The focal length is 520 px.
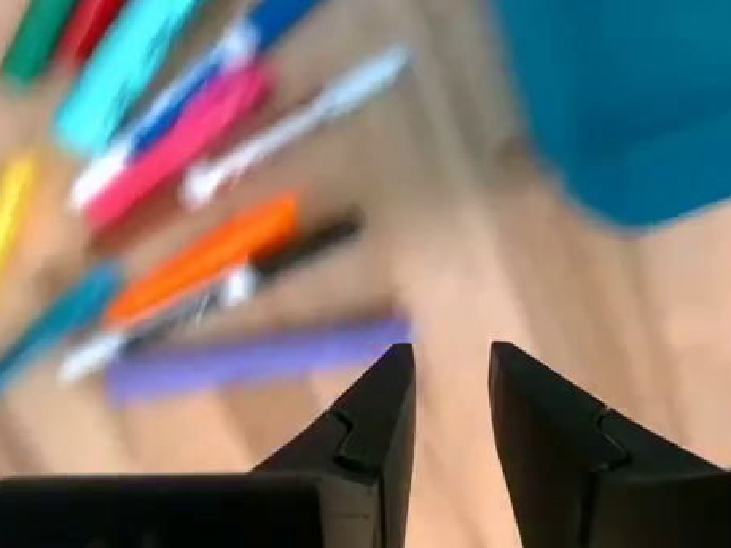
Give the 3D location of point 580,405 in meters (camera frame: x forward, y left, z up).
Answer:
(0.073, -0.031, -0.019)

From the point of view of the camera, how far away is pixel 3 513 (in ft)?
0.12

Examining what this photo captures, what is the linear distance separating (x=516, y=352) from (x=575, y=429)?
0.104 ft

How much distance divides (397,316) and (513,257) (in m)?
0.05

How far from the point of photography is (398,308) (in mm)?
204

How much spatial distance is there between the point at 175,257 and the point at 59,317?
0.178 feet

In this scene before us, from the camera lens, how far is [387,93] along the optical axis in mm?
185

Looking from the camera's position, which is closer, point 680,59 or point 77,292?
point 680,59

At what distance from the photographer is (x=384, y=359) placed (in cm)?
9.7

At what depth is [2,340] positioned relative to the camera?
0.724 ft

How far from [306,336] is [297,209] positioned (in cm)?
4.9

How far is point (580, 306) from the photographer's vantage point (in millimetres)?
197

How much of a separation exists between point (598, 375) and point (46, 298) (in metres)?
0.22

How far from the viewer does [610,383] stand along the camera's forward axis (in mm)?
203

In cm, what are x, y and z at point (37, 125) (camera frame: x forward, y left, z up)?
(19.8, 12.0, 5.5)

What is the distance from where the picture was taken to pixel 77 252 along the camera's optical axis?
0.685ft

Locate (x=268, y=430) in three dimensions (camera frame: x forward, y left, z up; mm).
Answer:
(221, 40, -66)

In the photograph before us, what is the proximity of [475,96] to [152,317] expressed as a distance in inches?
5.93

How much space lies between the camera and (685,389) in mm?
201
